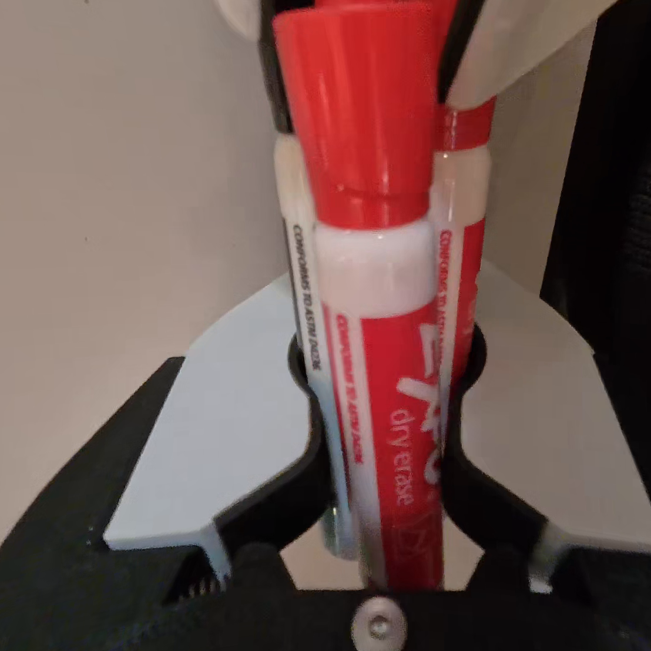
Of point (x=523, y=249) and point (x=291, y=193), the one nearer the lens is point (x=291, y=193).
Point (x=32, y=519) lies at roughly 7.2cm from the camera.
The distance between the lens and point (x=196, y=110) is 14.1cm.
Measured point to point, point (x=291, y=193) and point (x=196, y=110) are 9.0cm apart.
